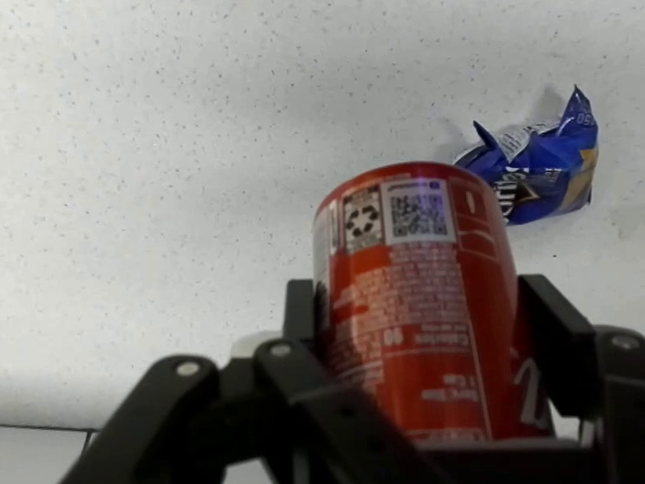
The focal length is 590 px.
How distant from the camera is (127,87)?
436 mm

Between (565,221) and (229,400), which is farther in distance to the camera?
(565,221)

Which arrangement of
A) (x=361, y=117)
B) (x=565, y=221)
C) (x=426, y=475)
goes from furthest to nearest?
1. (x=565, y=221)
2. (x=361, y=117)
3. (x=426, y=475)

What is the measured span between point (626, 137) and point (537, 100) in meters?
0.090

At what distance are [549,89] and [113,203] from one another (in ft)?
1.183

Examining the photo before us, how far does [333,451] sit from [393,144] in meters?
0.412

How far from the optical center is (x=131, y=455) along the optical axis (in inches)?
3.58

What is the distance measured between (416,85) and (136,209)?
24.8 centimetres

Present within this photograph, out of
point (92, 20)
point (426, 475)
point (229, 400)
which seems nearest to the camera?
point (426, 475)

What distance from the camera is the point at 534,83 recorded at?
46.3 centimetres

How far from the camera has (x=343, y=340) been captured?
14.3 centimetres

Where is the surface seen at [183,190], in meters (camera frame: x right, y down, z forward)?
(-0.115, -0.043, 0.484)

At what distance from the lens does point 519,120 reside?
47.9 centimetres

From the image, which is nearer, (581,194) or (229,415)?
(229,415)

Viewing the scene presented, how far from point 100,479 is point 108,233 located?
1.452 ft

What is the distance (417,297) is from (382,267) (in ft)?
0.041

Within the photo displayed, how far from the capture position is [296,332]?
13.8 centimetres

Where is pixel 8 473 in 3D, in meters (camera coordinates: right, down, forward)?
(-0.307, 0.226, 0.570)

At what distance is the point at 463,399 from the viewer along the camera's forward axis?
12.6 cm

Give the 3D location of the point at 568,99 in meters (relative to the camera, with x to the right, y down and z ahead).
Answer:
(0.194, -0.112, 0.473)

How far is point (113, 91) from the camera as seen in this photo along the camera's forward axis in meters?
0.436

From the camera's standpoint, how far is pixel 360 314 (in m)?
0.143

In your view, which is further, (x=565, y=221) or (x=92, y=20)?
(x=565, y=221)
